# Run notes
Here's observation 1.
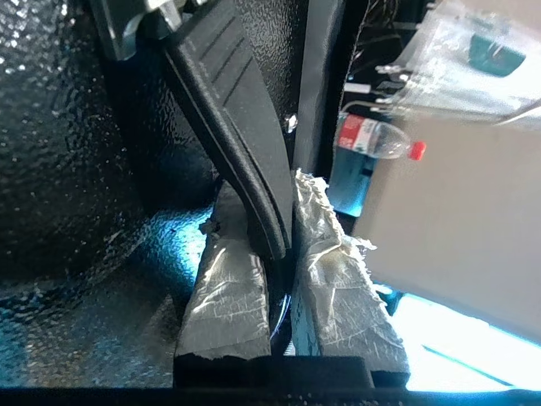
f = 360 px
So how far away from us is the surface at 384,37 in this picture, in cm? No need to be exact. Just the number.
62
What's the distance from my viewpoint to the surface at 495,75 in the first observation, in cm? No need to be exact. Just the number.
57
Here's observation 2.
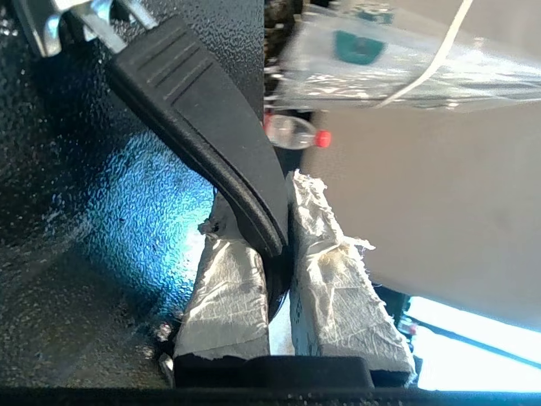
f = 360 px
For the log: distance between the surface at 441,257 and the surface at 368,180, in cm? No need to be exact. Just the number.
20
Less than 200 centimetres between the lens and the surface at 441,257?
Yep
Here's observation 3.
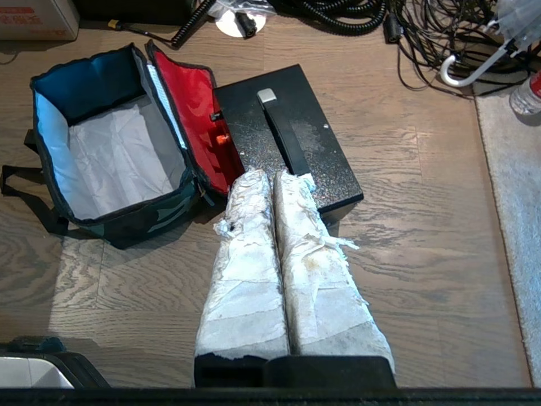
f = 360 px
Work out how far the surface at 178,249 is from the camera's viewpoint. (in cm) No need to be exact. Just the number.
68
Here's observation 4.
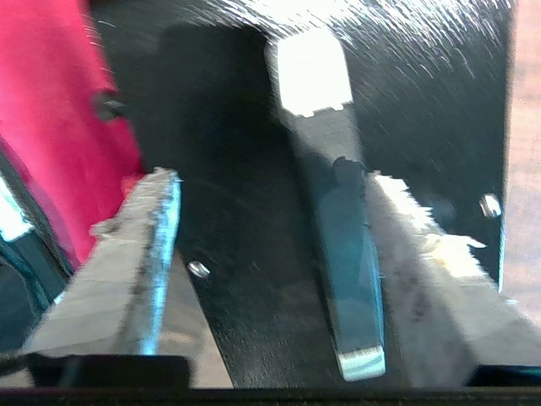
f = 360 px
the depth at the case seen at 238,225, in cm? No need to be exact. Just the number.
18
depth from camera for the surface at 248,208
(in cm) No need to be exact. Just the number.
18
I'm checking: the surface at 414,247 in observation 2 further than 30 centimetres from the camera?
Yep
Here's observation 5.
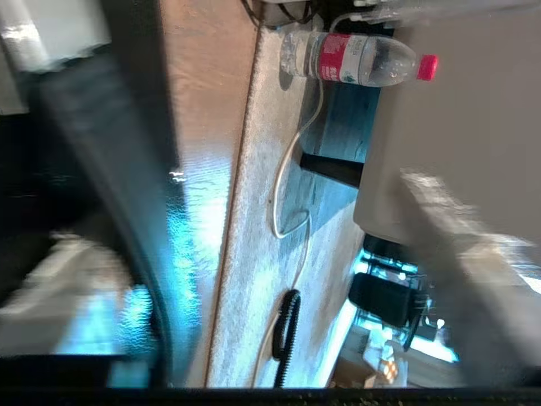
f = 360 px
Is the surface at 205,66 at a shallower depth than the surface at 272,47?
Yep
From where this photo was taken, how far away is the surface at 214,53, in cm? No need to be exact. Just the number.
31
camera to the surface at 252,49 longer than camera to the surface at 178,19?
Yep
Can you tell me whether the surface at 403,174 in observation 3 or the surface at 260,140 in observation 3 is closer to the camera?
surface at 260,140 in observation 3
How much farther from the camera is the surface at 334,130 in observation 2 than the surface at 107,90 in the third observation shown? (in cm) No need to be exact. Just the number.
11
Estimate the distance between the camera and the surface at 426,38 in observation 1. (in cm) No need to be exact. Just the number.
55
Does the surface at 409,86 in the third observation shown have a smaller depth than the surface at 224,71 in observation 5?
Nope
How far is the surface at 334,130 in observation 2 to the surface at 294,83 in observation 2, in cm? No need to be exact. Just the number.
18
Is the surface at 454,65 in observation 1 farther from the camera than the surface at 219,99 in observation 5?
Yep
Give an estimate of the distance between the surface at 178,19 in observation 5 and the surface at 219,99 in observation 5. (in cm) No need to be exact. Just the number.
9
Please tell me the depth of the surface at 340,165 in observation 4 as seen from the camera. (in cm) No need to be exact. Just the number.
16
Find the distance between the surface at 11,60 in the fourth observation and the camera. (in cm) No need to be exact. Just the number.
16
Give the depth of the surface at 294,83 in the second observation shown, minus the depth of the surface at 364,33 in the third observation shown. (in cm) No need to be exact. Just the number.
-21
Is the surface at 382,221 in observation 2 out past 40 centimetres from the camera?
Yep
